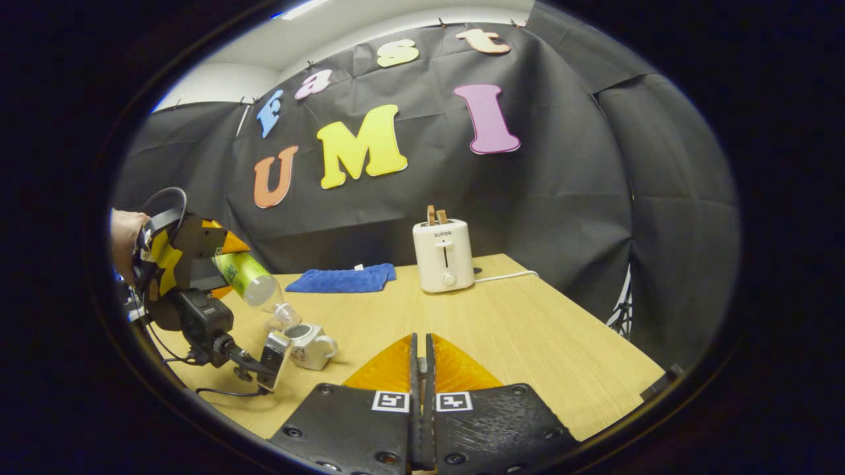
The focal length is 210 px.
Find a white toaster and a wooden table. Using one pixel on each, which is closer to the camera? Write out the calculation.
White toaster: pixel (442, 256), depth: about 43.8 cm
Wooden table: pixel (528, 329), depth: about 25.8 cm
Compare the depths: 25.8 < 43.8
Closer: wooden table
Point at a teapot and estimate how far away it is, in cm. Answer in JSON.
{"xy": [310, 343], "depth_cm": 20.3}
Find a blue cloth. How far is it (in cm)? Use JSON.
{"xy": [340, 279], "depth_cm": 59.5}
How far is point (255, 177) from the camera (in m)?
0.777
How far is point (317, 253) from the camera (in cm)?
75.6
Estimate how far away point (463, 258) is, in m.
0.443
